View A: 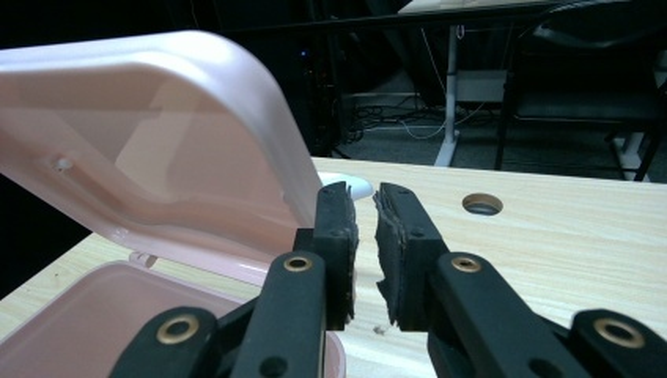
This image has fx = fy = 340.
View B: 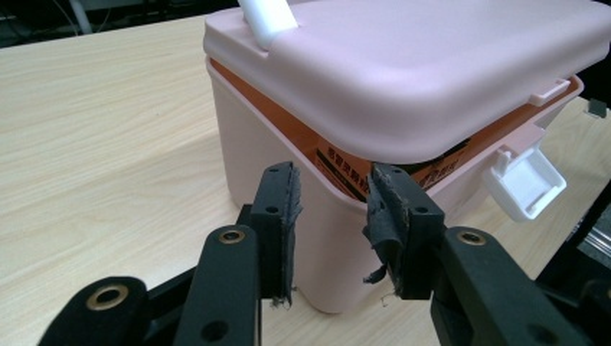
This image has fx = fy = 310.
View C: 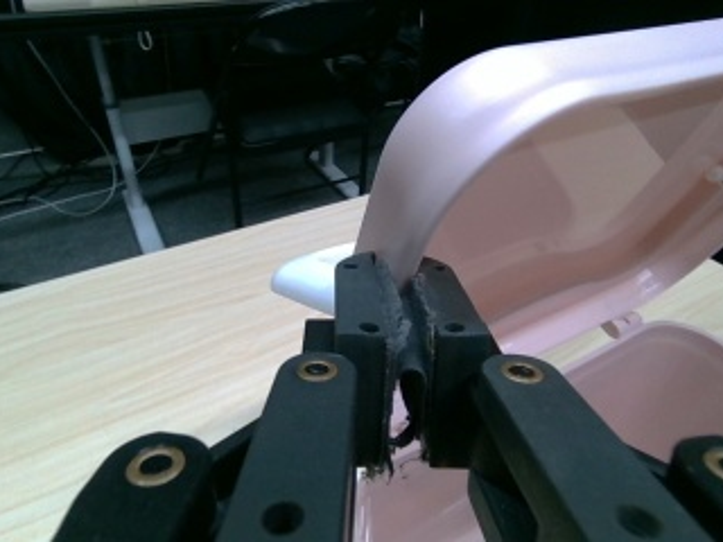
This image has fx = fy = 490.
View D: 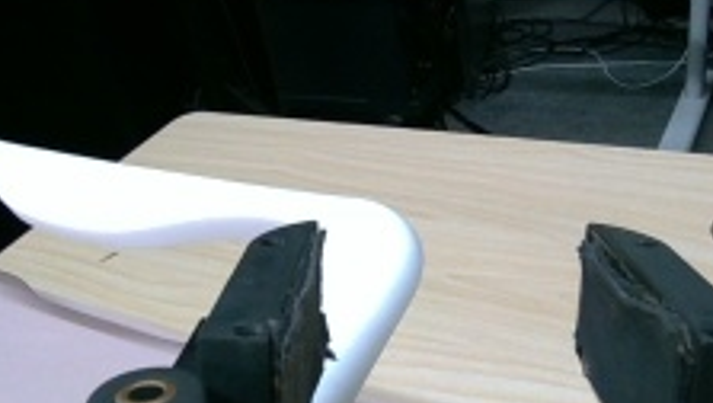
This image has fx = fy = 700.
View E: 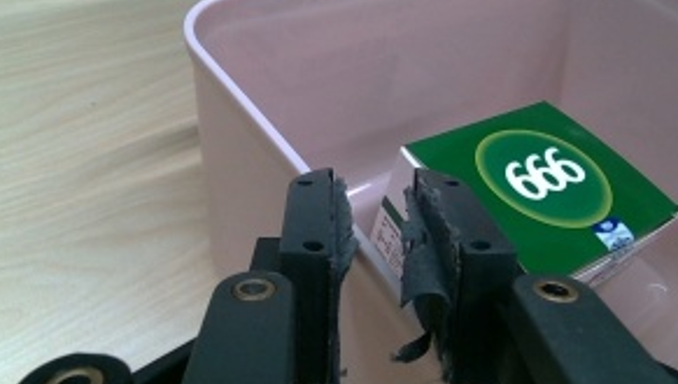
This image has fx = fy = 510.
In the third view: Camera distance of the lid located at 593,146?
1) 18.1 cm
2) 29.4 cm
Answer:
1
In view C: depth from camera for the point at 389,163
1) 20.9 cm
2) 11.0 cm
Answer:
2
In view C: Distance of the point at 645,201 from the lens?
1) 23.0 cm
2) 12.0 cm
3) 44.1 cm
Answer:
1
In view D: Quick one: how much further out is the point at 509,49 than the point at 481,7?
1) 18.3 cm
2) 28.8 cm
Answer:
2
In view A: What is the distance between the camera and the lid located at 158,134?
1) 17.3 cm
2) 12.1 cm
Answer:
1
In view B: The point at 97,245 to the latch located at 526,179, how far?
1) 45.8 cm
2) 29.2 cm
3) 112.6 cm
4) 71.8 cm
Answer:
2
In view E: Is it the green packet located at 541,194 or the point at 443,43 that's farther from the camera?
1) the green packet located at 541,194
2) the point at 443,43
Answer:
2
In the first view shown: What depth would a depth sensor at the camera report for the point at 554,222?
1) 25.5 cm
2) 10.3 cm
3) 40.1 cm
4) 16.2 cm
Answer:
3
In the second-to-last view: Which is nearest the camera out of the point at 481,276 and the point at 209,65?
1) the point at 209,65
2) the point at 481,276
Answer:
2
